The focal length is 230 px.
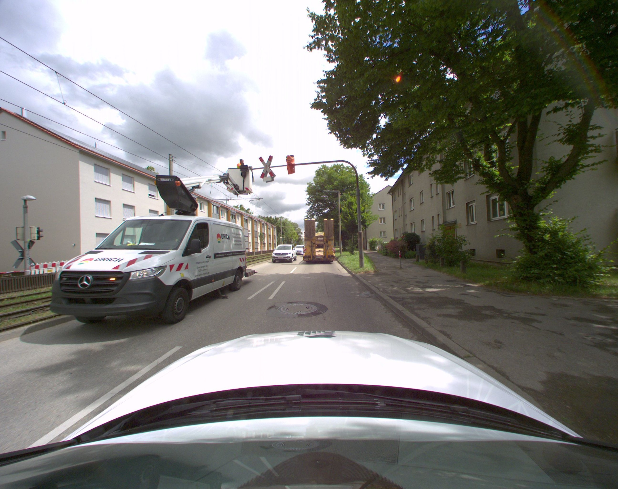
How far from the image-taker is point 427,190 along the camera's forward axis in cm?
1963

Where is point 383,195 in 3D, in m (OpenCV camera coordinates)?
(13.30, -8.85, 43.94)

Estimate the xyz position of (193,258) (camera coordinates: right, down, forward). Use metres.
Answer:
(-2.67, 0.34, 5.14)

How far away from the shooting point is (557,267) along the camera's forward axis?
237 inches

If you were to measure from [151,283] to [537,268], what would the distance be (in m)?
9.32

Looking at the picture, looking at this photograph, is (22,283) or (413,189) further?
(413,189)

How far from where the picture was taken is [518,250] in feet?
22.2

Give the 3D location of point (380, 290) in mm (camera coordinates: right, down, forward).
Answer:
(2031, 1410, 6988)

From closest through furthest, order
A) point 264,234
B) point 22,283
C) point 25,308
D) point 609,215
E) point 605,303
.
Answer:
point 605,303 → point 25,308 → point 609,215 → point 22,283 → point 264,234

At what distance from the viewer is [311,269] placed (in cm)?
1427

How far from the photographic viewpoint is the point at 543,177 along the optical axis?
21.0 ft

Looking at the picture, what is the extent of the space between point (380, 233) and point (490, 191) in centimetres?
3788

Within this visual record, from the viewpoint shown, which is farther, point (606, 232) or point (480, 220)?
point (480, 220)

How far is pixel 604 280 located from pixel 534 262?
5.82 ft

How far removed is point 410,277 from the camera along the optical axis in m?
9.03

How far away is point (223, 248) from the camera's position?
671 cm

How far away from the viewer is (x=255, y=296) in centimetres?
687

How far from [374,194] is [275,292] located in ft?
114

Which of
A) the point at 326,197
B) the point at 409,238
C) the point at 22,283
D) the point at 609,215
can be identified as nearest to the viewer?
the point at 609,215

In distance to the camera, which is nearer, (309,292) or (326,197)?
(309,292)

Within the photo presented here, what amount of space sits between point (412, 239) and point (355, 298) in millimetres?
16023

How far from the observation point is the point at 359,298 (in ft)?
21.4

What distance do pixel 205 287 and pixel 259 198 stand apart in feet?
53.4
